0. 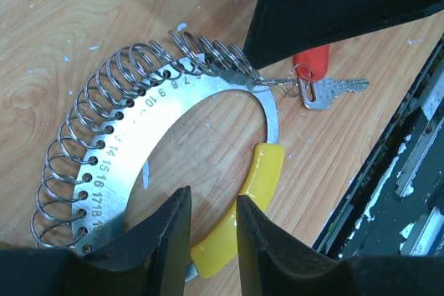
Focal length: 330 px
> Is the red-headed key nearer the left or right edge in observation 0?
right
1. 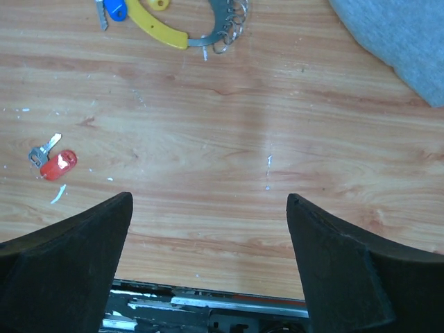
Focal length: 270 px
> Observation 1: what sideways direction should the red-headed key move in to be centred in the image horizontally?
right
